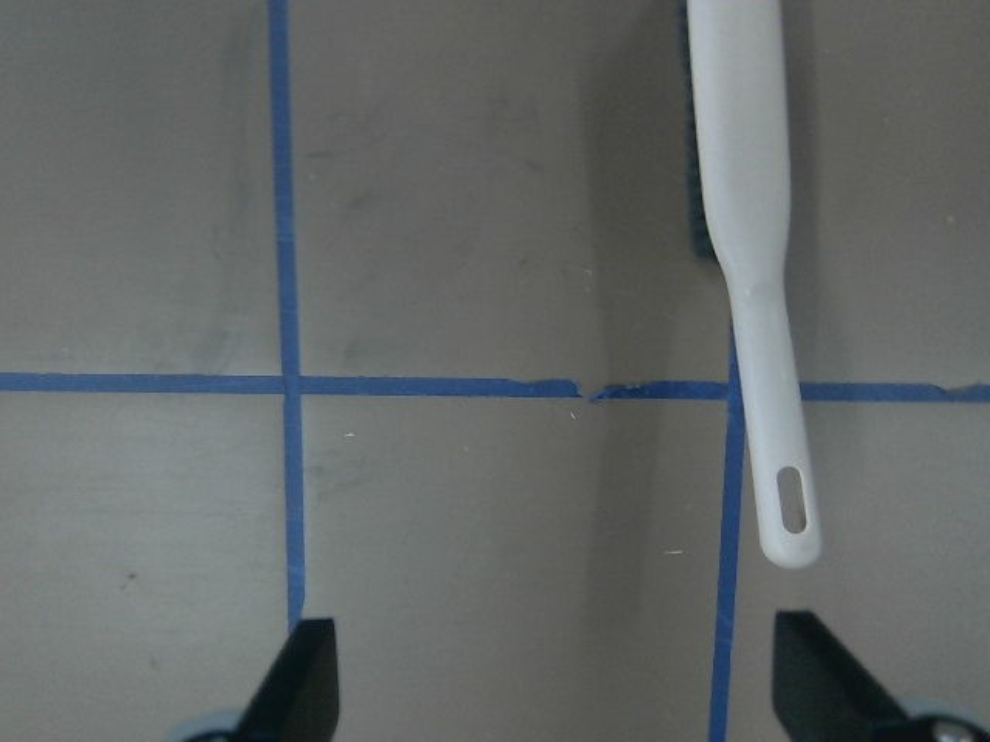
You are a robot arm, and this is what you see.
**Please report the left/right offset of the white brush handle @ (771,394) from the gripper. Roughly is fine.**
Right 11 cm.

**Gripper frame: the white brush handle @ (771,394)'s up/down offset from the tool axis? Roughly is fine.**
Up 3 cm.

**would 20 cm of forward travel leave the gripper short of the white brush handle @ (771,394)
(yes/no)**
No.

